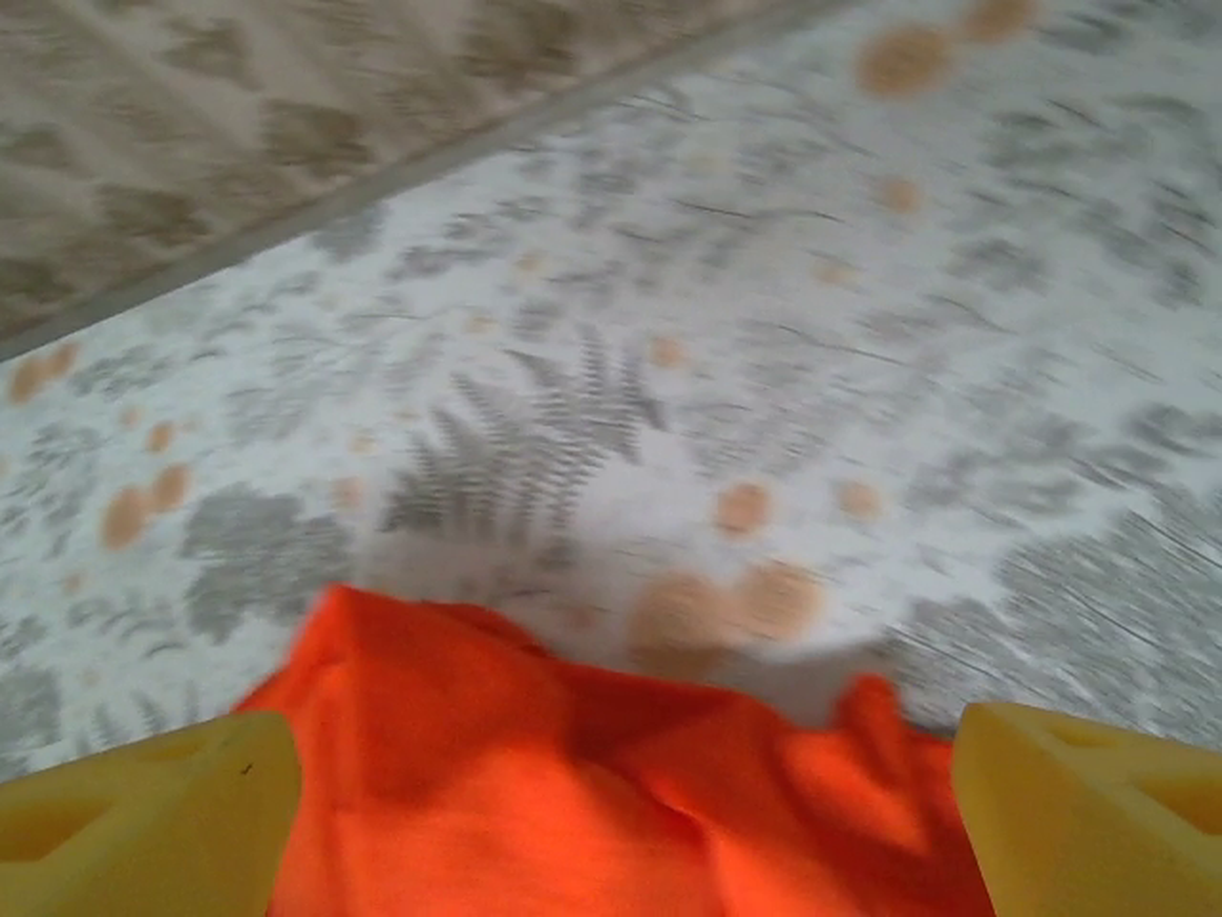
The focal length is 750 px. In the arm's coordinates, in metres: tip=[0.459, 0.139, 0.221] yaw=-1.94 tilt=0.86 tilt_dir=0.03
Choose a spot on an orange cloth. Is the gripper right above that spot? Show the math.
Orange cloth: at (499, 778)
Spot straight below the gripper: (842, 720)
Offset right in the image ≈ -0.092 m
Offset up in the image ≈ -0.014 m
Image right, in the arm's axes = (cos(yaw), sin(yaw)) = (cos(-1.94), sin(-1.94)) = (-0.361, -0.933)
Image up, in the arm's axes = (-sin(yaw), cos(yaw)) = (0.933, -0.361)
Move = offset right * image right + offset up * image up = -0.092 * (-0.361, -0.933) + (-0.014) * (0.933, -0.361) = (0.020, 0.091) m
Target = tip + move = (0.459, 0.139) + (0.020, 0.091) = (0.479, 0.230) m
Length of the move = sqrt(0.020^2 + 0.091^2) = 0.093 m
Lined up (within 0.02 m)? 0.093 >= 0.02, so no
